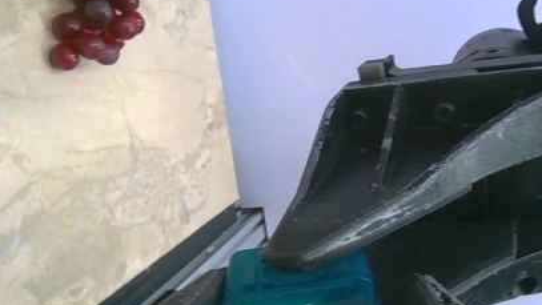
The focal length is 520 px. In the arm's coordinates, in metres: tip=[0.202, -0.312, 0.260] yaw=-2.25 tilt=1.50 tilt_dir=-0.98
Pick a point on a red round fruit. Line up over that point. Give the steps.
Red round fruit: at (63, 53)
Spot straight below the gripper: left of the picture
Error right in the picture ≈ 0.111 m
Error up in the picture ≈ 0.214 m
Picture right, in the arm's axes = (cos(yaw), sin(yaw)) = (cos(-2.25), sin(-2.25)) = (-0.628, -0.778)
Picture up, in the arm's axes = (-sin(yaw), cos(yaw)) = (0.778, -0.628)
Move = error right × picture right + error up × picture up = 0.111 × (-0.628, -0.778) + 0.214 × (0.778, -0.628) = (0.097, -0.221) m
Target = tip + move = (0.202, -0.312) + (0.097, -0.221) = (0.299, -0.533) m
Distance to move = √(0.097² + (-0.221)²) = 0.241 m
Lined up already (within 0.02 m)? 0.241 ≥ 0.02, so no
